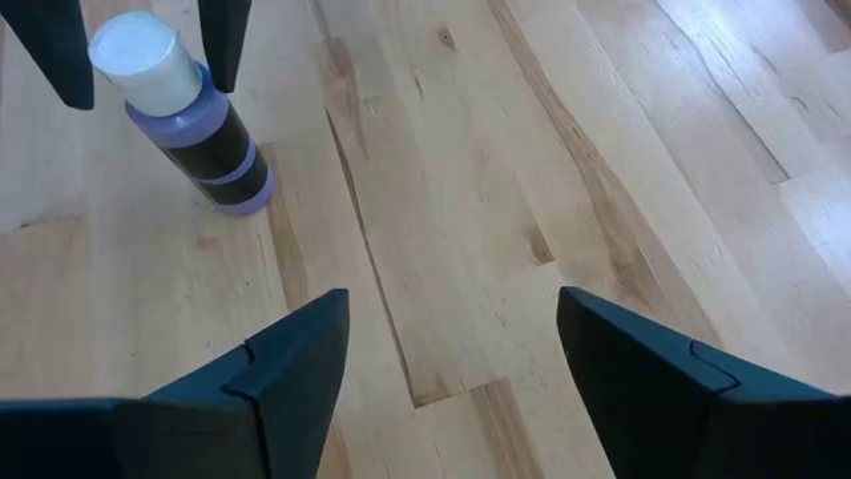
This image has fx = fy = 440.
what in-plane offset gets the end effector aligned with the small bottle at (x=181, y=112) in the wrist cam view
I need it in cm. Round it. 10 cm to the left and 4 cm up.
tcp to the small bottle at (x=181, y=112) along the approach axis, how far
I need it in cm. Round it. 6 cm.
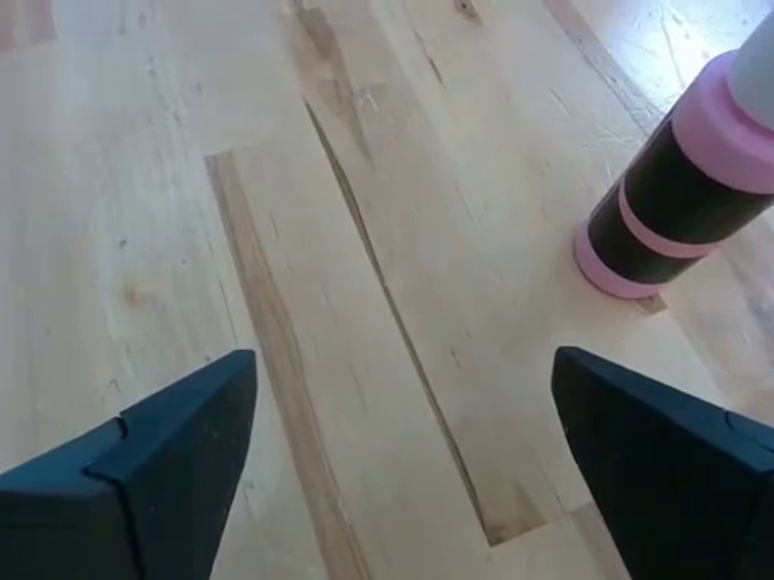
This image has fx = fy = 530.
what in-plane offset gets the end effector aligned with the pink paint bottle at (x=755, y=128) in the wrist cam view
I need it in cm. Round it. 7 cm to the right and 5 cm up.
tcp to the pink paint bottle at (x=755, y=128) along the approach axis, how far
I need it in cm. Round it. 2 cm.
